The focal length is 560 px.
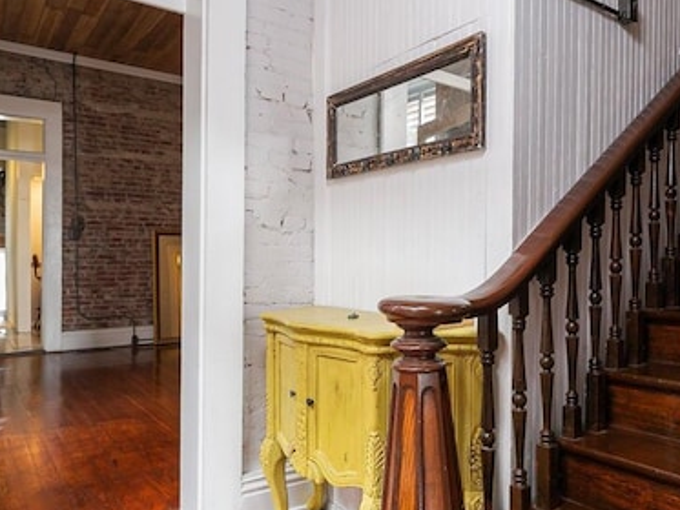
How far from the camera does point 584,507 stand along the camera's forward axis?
1620 millimetres

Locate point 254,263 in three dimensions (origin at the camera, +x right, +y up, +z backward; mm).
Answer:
(-365, -39, -2539)

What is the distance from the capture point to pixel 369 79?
2.41 m

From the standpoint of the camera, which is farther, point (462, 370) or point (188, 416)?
point (188, 416)

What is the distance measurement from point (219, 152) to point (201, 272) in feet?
1.67

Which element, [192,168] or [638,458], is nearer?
[638,458]

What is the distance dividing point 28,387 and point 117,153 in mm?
3062

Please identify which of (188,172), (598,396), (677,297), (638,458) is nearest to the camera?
(638,458)

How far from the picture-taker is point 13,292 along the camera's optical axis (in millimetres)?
8527

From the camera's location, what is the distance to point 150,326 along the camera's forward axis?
23.7 feet

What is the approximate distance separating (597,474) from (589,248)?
794 millimetres

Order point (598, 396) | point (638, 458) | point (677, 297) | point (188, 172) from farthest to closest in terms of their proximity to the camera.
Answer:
point (188, 172) > point (677, 297) > point (598, 396) > point (638, 458)

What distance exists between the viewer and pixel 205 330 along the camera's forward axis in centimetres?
240

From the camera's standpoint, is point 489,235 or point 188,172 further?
point 188,172

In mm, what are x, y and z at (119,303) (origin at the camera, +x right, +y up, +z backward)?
(-2576, -584, -7029)

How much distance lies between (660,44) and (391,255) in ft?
4.76

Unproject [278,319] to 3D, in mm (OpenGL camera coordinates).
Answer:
(-232, -254, -2232)

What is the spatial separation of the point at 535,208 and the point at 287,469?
160 cm

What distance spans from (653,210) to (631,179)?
205 millimetres

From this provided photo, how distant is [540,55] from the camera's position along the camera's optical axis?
1.80m

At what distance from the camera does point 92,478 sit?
9.81 ft

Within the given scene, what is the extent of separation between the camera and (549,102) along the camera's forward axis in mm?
1833

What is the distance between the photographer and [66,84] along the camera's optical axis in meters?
6.79
